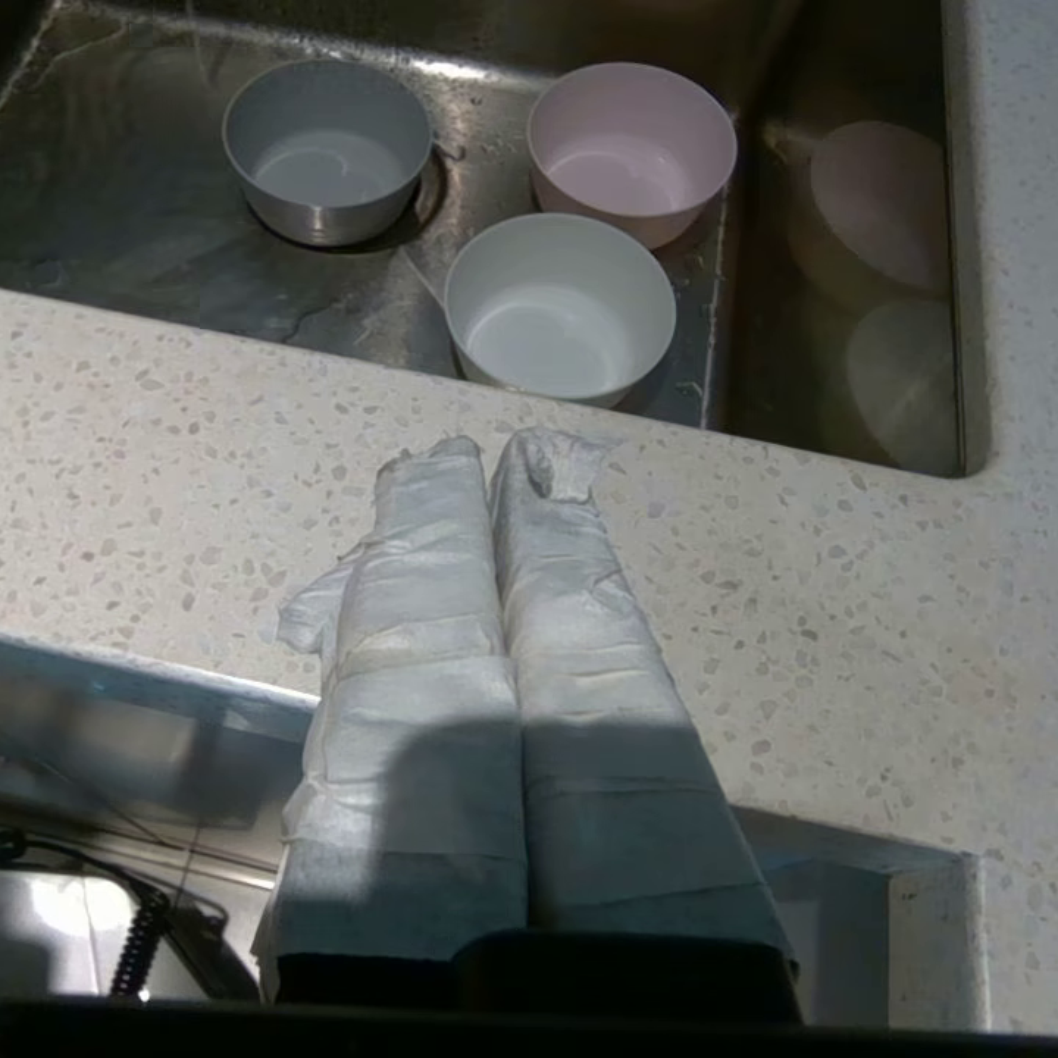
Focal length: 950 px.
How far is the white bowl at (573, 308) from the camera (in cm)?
51.7
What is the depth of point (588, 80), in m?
0.59
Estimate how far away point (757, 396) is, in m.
0.47
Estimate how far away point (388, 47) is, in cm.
66.2
